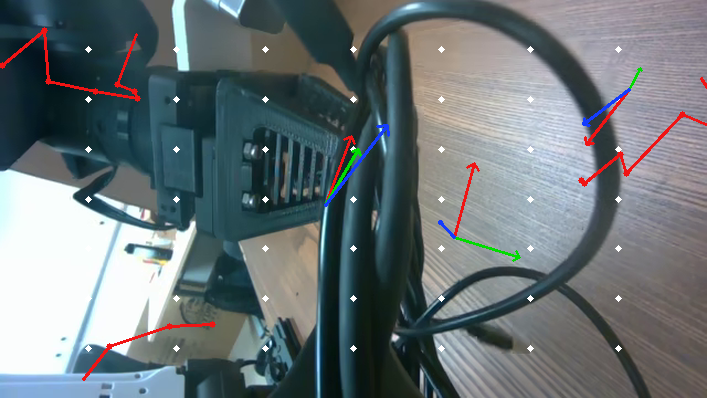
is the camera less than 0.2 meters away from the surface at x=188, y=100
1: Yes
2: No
1
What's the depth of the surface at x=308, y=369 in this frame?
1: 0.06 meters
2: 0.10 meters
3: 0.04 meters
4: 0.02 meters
1
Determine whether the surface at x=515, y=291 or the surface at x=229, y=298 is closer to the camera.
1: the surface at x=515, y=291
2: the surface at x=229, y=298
1
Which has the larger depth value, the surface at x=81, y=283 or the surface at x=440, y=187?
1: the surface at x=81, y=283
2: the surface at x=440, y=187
1
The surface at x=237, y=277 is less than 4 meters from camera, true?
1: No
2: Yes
2
